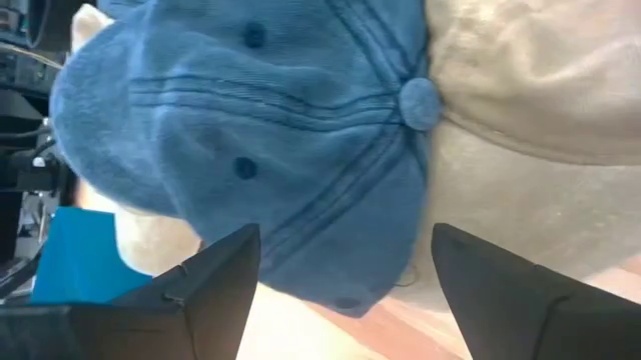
A curtain drawn across the picture starting from the right side would cover which first, the top button at [419, 100] or the blue hat? the top button
If the arm adds an item to the left end of the row formed by the blue hat and the top button at [419, 100], which one does it go next to, the blue hat or the top button at [419, 100]? the blue hat
